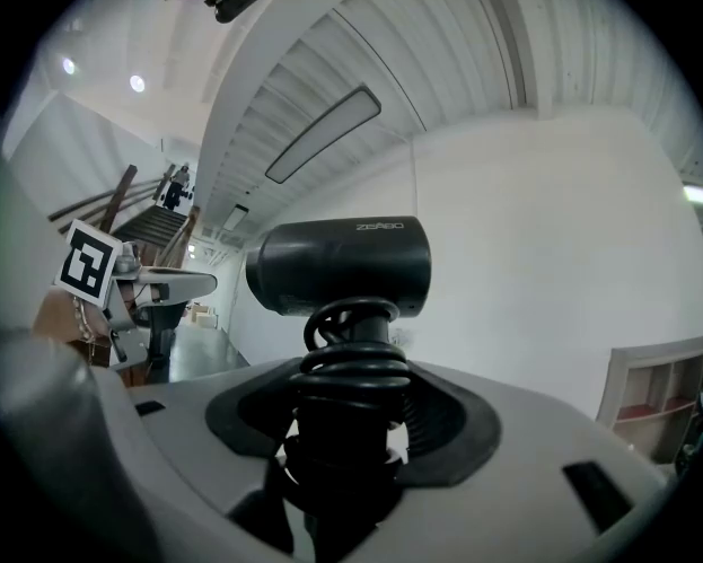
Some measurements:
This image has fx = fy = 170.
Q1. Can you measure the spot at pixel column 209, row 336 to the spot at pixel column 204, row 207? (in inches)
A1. 142.3 inches

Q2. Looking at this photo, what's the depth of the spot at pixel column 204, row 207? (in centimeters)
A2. 240.7 centimeters

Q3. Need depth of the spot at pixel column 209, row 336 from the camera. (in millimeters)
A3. 3976 millimeters

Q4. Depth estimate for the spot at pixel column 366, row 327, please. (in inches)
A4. 3.9 inches

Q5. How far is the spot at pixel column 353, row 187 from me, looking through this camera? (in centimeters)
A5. 147.0 centimeters

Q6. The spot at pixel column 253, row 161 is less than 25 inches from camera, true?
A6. No

